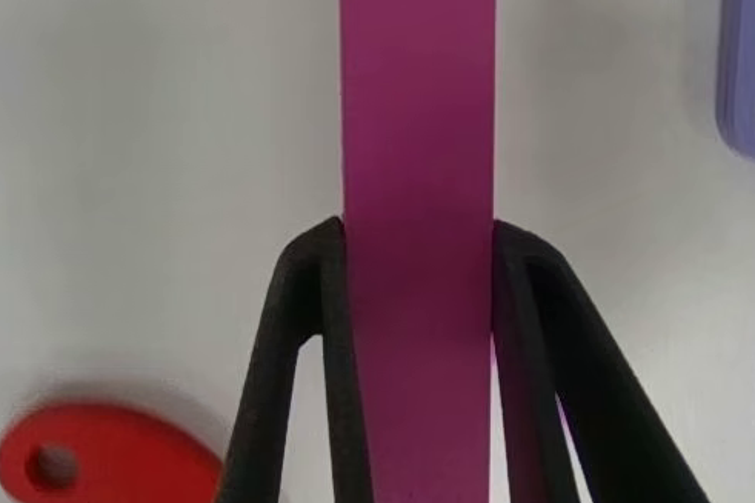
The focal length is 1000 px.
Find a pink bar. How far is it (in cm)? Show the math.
Location: (423, 140)
Opposite edges: (345, 217), (491, 217)
Span in pixels = 491 − 345 = 146 px
Physical span ≈ 1.8 cm
Depth = focal length × physical span / span in pixels = 1000 × 1.8 / 146 = 12.3 cm
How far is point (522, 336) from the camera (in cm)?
10.5
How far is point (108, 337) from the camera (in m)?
0.177
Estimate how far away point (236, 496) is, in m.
0.088
